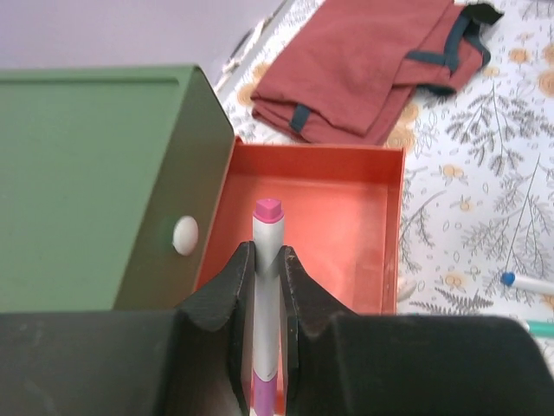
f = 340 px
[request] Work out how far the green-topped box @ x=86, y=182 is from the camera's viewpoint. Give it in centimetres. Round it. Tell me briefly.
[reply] Around 18 centimetres.
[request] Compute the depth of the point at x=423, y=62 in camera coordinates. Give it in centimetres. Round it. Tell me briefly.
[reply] The depth is 37 centimetres.
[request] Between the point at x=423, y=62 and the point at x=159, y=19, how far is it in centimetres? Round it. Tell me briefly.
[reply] Roughly 30 centimetres in a straight line.
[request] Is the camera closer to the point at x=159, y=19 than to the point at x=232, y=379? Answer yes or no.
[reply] No
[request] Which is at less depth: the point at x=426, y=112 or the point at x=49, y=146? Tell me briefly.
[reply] It looks like the point at x=49, y=146 is nearer.
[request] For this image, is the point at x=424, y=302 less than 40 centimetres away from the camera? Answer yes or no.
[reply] Yes
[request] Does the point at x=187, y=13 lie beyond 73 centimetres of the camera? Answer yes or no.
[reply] No
